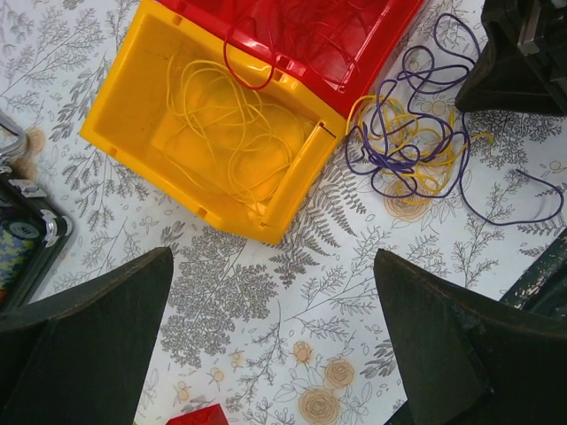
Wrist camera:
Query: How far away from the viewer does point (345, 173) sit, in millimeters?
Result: 312
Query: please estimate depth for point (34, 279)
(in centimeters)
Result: 37.2
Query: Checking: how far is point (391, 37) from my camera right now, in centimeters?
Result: 26.3
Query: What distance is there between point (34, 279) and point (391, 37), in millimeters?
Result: 419
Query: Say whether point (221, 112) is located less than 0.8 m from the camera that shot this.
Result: yep
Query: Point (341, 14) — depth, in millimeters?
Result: 300
